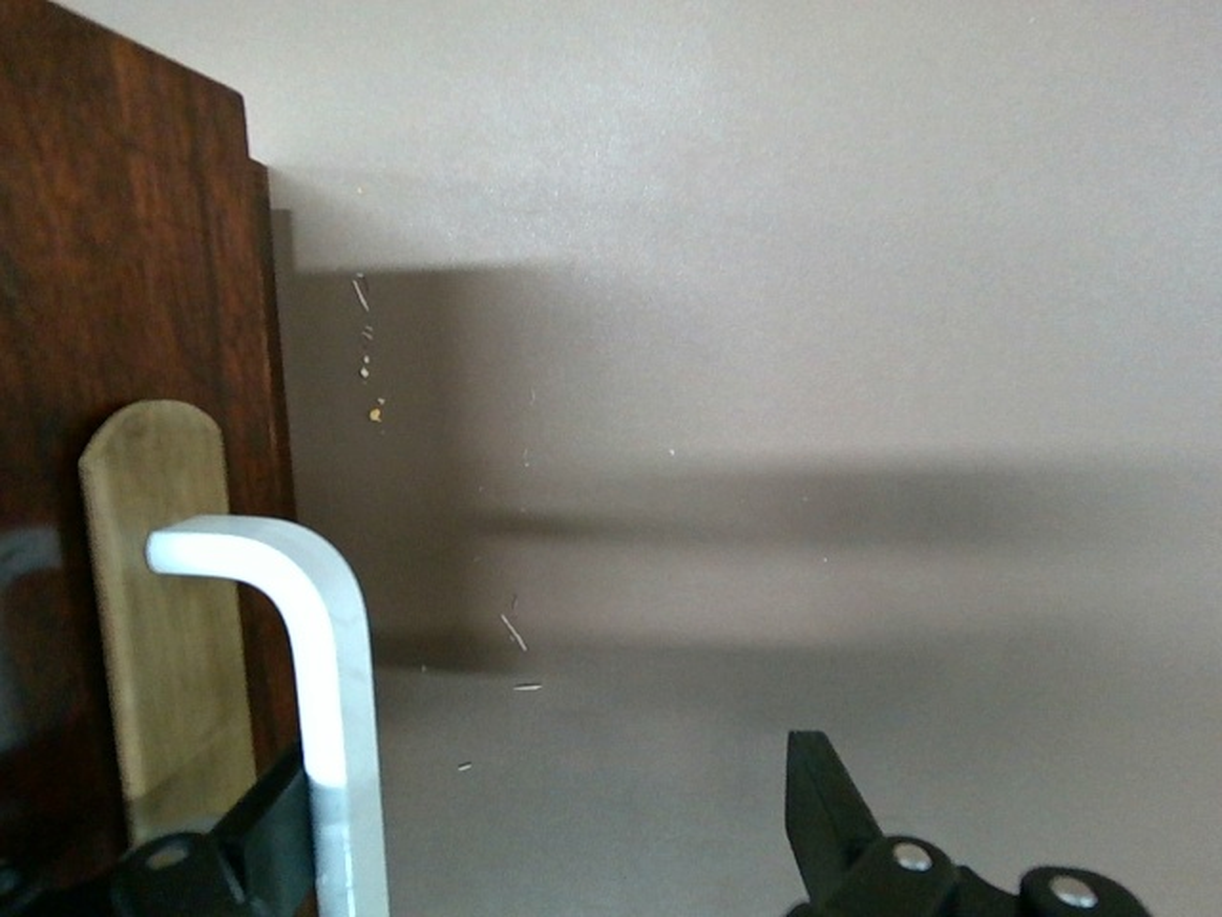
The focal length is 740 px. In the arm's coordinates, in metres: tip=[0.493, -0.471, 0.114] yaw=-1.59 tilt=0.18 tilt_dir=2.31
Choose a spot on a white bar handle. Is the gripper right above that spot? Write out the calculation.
White bar handle: at (316, 669)
Where the gripper would land: (634, 556)
Error right in the picture ≈ -0.036 m
Error up in the picture ≈ 0.036 m (measured parallel to the ground, though from here the point appears below the landing spot)
Picture right, in the arm's axes = (cos(yaw), sin(yaw)) = (cos(-1.59), sin(-1.59)) = (-0.019, -1.000)
Picture up, in the arm's axes = (-sin(yaw), cos(yaw)) = (1.000, -0.019)
Move = error right * picture right + error up * picture up = -0.036 * (-0.019, -1.000) + 0.036 * (1.000, -0.019) = (0.037, 0.035) m
Goal = tip + move = (0.493, -0.471) + (0.037, 0.035) = (0.530, -0.436) m
Length of the move = sqrt(0.037^2 + 0.035^2) = 0.051 m
Lined up (within 0.02 m)? 0.051 >= 0.02, so no
